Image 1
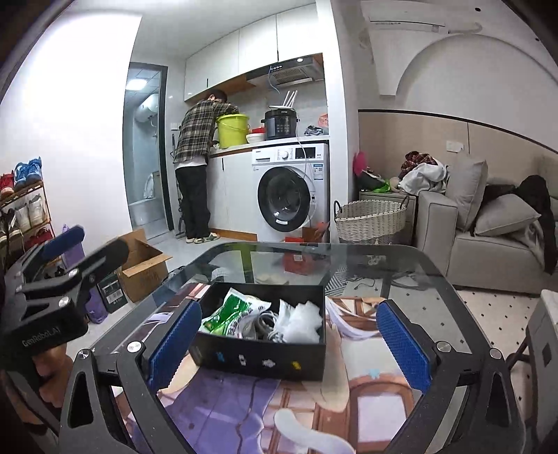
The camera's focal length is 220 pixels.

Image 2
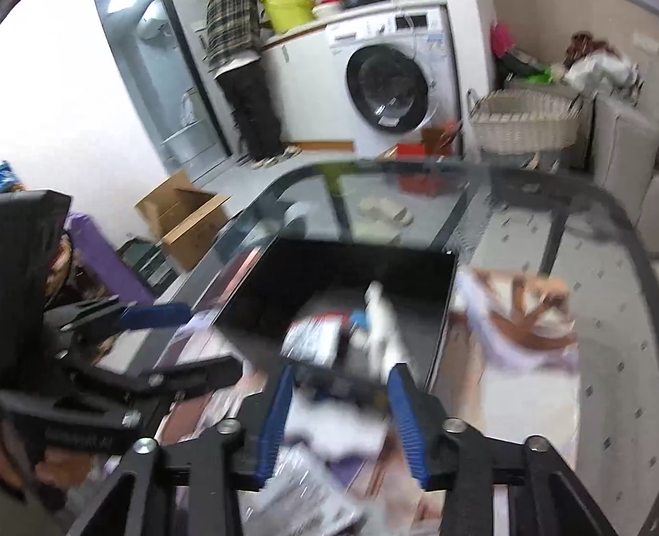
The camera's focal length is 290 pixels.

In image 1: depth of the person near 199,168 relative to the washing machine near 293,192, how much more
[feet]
0.8

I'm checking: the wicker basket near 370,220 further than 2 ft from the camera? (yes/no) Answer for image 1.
Yes.

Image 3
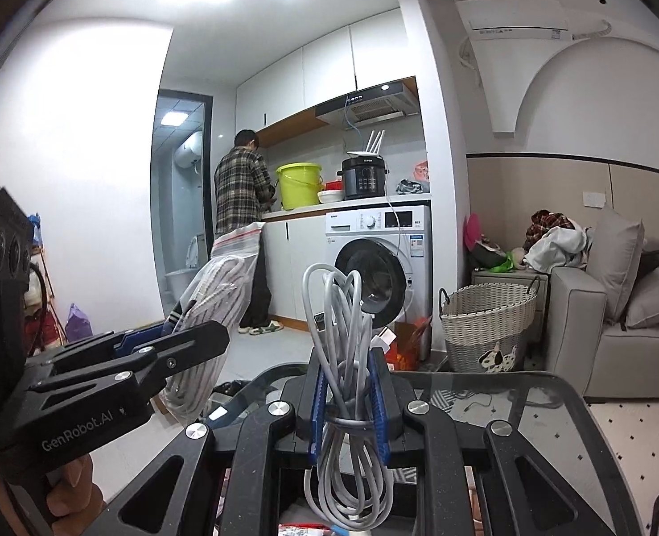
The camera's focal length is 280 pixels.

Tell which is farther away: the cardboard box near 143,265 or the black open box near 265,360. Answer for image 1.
cardboard box

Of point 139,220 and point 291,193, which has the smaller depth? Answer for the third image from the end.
point 291,193

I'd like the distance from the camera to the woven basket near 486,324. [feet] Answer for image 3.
3.0

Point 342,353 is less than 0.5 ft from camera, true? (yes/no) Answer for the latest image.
Yes.

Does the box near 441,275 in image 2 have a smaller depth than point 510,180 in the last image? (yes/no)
Yes.

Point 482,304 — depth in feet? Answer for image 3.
3.9

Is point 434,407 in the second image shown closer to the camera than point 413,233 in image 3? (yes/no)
Yes.

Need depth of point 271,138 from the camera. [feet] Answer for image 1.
5.1

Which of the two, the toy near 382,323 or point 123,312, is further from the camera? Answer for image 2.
toy near 382,323

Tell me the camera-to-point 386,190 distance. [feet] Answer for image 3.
5.0

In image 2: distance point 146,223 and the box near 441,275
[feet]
4.9

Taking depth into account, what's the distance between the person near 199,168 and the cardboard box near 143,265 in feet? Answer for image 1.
3.7

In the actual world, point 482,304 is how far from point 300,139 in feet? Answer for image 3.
6.6

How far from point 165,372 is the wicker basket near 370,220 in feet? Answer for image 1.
3.8

